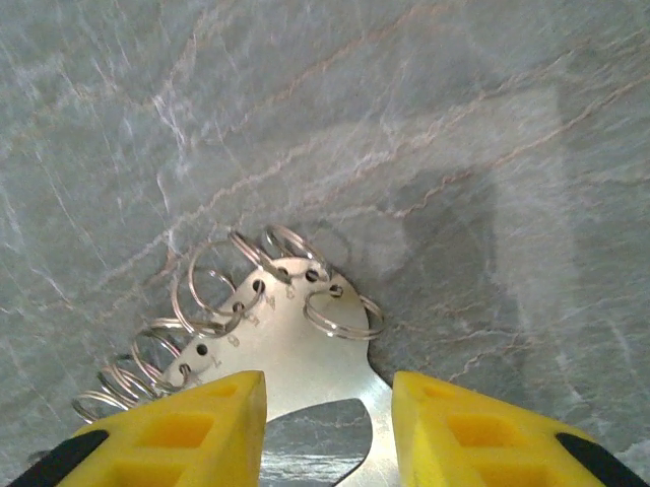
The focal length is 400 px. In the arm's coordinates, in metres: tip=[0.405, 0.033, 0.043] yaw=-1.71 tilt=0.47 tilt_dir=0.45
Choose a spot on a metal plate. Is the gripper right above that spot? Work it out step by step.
Metal plate: at (312, 367)
Spot straight below the gripper: (354, 352)
Error right in the picture ≈ -0.013 m
Error up in the picture ≈ -0.007 m
Picture right, in the arm's axes = (cos(yaw), sin(yaw)) = (cos(-1.71), sin(-1.71)) = (-0.139, -0.990)
Picture up, in the arm's axes = (-sin(yaw), cos(yaw)) = (0.990, -0.139)
Move = error right × picture right + error up × picture up = -0.013 × (-0.139, -0.990) + (-0.007) × (0.990, -0.139) = (-0.005, 0.014) m
Goal = tip + move = (0.405, 0.033) + (-0.005, 0.014) = (0.400, 0.047) m
Length of the move = √((-0.005)² + 0.014²) = 0.015 m
Lined up (within 0.02 m)? 0.015 < 0.02, so yes
